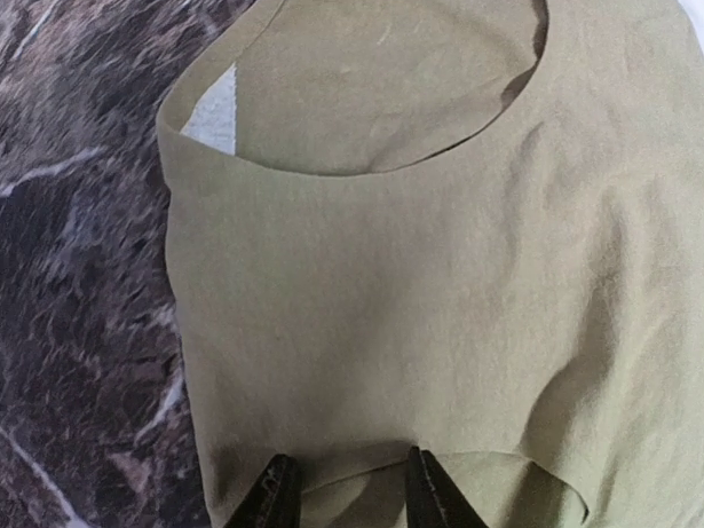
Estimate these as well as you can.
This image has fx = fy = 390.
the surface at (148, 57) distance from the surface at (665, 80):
18.6 centimetres
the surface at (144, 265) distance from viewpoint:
9.8 centimetres
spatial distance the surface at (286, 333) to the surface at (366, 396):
2.6 centimetres
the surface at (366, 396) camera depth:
9.7 centimetres
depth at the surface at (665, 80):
10.6 centimetres
